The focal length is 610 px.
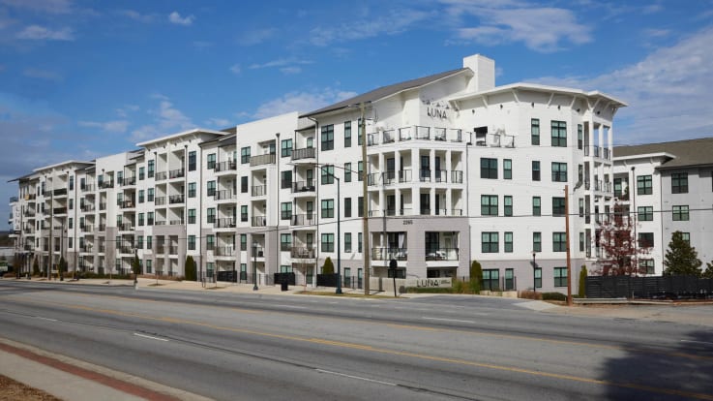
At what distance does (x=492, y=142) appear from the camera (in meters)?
53.5

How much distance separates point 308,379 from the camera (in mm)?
14211

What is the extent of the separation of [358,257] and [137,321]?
2834 cm

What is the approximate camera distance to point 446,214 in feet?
167

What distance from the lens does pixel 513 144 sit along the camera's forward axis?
53094 mm

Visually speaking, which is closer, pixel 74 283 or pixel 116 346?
pixel 116 346

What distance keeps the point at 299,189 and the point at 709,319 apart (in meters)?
39.4

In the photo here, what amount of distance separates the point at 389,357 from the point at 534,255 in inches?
1462

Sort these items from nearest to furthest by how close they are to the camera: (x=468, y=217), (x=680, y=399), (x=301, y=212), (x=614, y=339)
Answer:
(x=680, y=399) → (x=614, y=339) → (x=468, y=217) → (x=301, y=212)

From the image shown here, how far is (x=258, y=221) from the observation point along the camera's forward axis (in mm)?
64188

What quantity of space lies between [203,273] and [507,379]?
56559mm

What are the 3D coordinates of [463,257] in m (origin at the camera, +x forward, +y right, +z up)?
(50.31, 8.81, -4.64)

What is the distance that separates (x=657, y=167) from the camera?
64.4 metres

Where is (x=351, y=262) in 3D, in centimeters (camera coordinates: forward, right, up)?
(5478, -43, -557)

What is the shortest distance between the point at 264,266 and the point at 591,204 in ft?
107

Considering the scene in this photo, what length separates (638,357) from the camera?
52.7 ft

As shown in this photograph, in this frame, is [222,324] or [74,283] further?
[74,283]

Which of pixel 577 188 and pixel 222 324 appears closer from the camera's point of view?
pixel 222 324

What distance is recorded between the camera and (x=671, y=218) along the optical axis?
63.8 metres

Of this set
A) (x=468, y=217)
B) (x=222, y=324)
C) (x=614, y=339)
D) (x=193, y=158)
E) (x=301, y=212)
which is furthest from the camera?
(x=193, y=158)

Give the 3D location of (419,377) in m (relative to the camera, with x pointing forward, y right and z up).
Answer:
(14.16, 1.45, -4.07)

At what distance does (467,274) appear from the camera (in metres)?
50.3

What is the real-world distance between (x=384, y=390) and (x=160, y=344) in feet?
33.9
